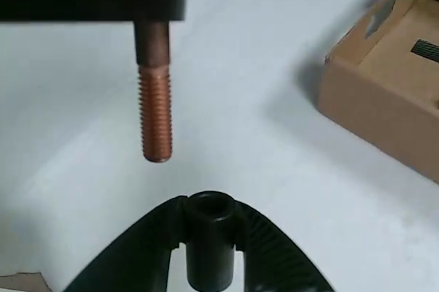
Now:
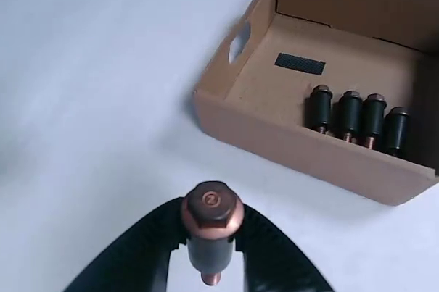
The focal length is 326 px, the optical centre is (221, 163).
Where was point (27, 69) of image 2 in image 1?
hidden
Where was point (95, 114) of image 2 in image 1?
[205, 70]
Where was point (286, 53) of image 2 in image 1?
[427, 41]
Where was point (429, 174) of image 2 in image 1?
out of view
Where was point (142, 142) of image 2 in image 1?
[248, 107]
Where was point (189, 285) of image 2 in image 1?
hidden
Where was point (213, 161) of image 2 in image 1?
[322, 142]
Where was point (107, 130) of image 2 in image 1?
[215, 87]
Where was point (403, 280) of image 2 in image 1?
out of view
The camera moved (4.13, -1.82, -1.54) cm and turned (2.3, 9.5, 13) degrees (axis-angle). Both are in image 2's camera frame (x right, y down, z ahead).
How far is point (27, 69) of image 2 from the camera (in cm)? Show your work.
Same point in image 1: hidden, so can't triangulate
Depth by eye ≈ 38.0 cm
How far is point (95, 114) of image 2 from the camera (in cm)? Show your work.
Same point in image 1: (205, 70)
Lens distortion: small
Without the rotation = (205, 70) rotated by (-2.3, -9.5, -13) degrees = (131, 94)
Shift in x = 131 - 95 = 36 px
Pixels from centre = 131 - 221 = -90 px
Depth = (focal length * move right - pixels from centre * move ahead) / shift = (326 * 4.13 - (-90) * (-1.54)) / 36 = (1346.38 - 138.6) / 36 = 1207.78 / 36 = 33.5 cm
